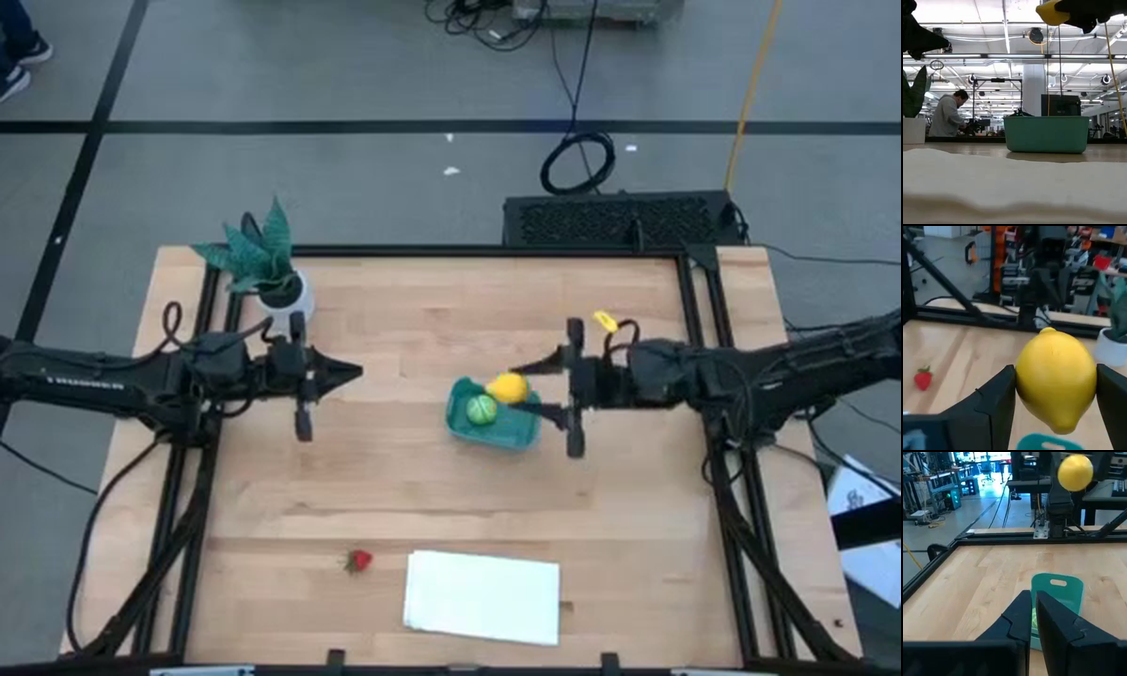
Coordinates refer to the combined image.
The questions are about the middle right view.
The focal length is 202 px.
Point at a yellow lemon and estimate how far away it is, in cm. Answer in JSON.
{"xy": [1055, 378], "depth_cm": 9.0}
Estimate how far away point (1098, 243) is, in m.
3.429
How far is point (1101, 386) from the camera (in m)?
0.092
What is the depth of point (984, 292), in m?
2.869
